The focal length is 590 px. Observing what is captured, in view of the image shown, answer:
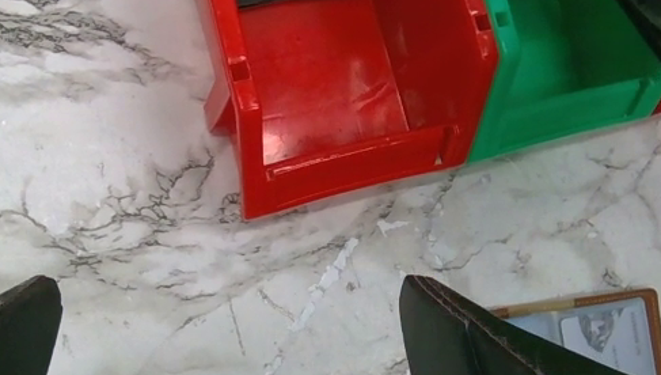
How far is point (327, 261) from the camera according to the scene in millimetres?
313

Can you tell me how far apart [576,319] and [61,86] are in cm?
30.6

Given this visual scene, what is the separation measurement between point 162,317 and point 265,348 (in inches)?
2.16

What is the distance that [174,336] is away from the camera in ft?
0.925

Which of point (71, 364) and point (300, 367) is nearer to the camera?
point (71, 364)

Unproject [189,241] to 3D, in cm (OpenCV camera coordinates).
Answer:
(-7.2, 2.7, 29.1)

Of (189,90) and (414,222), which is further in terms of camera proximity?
(414,222)

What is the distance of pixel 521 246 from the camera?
352 mm

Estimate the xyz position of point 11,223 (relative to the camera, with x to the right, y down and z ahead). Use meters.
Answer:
(-0.153, 0.017, 0.265)

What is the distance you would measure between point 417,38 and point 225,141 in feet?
0.362

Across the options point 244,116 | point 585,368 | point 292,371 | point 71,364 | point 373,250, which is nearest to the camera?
point 585,368

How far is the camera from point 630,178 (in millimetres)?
383

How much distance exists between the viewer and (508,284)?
13.62 inches

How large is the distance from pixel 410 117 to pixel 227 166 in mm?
104

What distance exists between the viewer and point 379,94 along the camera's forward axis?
1.093ft

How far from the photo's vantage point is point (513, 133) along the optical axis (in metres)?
0.313

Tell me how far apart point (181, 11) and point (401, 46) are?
118mm

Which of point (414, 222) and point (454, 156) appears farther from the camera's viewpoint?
point (414, 222)

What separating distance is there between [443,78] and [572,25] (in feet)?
0.419

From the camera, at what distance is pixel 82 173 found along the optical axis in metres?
0.279

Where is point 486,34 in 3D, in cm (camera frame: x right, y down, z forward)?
(6.7, -6.6, 26.9)

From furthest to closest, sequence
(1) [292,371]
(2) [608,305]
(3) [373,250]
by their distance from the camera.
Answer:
(2) [608,305], (3) [373,250], (1) [292,371]

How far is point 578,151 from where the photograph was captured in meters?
0.374
